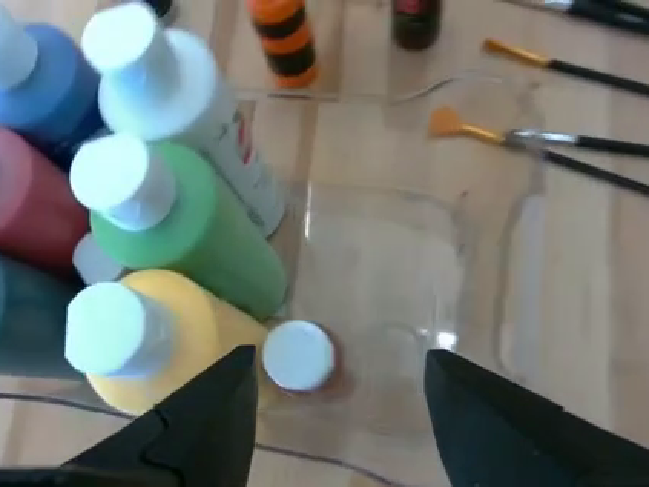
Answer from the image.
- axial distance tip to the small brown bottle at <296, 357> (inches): 3.0
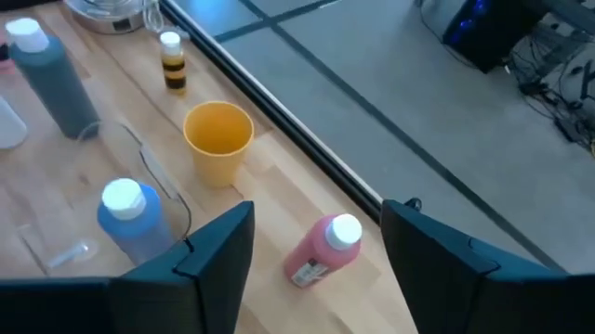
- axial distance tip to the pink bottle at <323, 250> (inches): 5.3
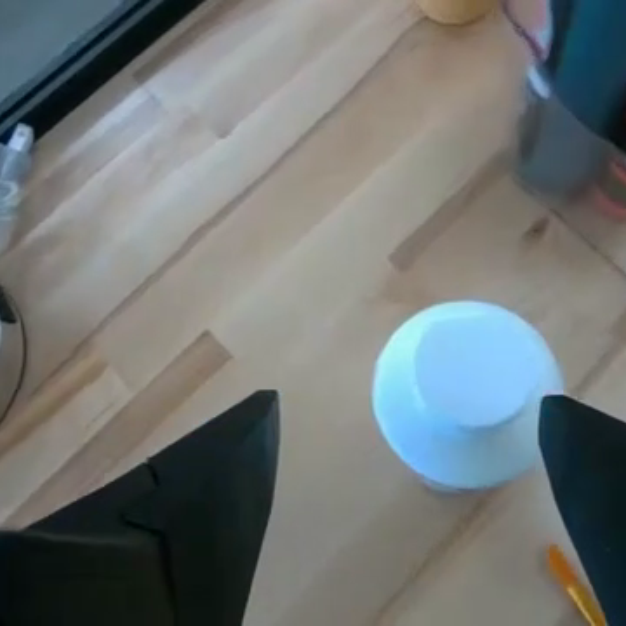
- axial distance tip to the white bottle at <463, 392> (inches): 0.5
